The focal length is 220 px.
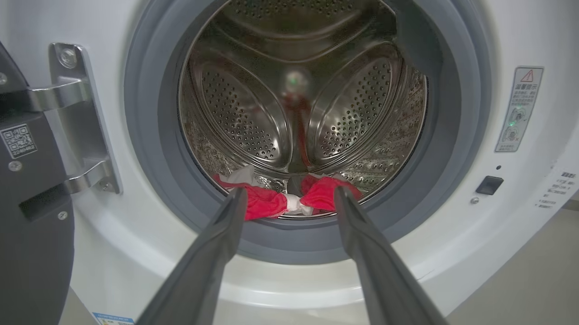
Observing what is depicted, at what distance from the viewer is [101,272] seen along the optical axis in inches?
11.45

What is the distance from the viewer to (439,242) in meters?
0.292

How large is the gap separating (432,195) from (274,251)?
8.14 inches

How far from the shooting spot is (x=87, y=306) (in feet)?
1.131

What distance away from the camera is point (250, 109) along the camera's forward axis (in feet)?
1.880

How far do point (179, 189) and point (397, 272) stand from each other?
0.782 ft

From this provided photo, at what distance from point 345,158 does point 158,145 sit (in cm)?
51.2

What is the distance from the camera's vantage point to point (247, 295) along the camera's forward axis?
13.24 inches

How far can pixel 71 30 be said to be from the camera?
0.521ft

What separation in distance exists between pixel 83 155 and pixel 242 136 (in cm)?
42.3

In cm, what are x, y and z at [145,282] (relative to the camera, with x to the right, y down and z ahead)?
(-20.0, 14.7, 30.2)

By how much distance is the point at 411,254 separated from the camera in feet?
1.003

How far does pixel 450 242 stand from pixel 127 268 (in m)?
0.429

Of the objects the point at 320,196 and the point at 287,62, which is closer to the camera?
the point at 320,196

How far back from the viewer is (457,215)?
0.879 feet

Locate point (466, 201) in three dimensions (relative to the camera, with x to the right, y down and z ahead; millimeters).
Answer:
(208, 29, 255)

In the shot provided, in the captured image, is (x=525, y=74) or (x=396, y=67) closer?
(x=525, y=74)

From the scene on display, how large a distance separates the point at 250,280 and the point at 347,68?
0.477 meters

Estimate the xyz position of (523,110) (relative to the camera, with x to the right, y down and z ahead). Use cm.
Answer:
(22.0, -6.3, 19.7)

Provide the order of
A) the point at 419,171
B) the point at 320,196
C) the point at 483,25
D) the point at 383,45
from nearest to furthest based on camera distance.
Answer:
the point at 483,25 → the point at 419,171 → the point at 320,196 → the point at 383,45

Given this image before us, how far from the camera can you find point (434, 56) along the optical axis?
20.2cm

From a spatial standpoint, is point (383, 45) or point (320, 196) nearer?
point (320, 196)

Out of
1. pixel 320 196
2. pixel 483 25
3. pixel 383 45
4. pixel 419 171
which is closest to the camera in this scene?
pixel 483 25
